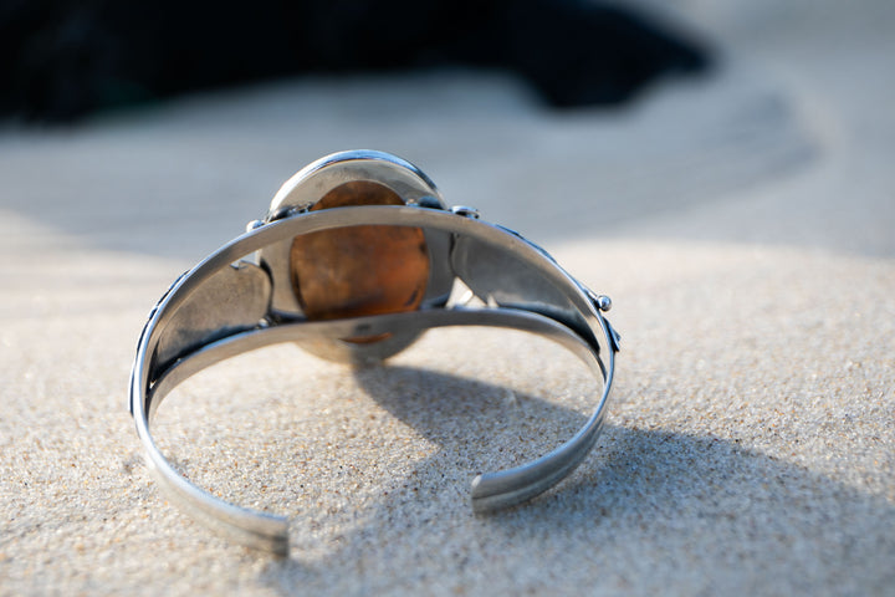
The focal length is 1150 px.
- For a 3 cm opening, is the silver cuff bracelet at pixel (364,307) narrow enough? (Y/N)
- N
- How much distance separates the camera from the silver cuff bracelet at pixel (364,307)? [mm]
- around 159 mm
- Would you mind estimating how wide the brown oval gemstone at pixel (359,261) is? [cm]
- around 1.9 cm
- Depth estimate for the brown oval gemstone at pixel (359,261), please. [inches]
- around 6.1 in
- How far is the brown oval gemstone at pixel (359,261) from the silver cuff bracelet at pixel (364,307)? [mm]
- around 7 mm
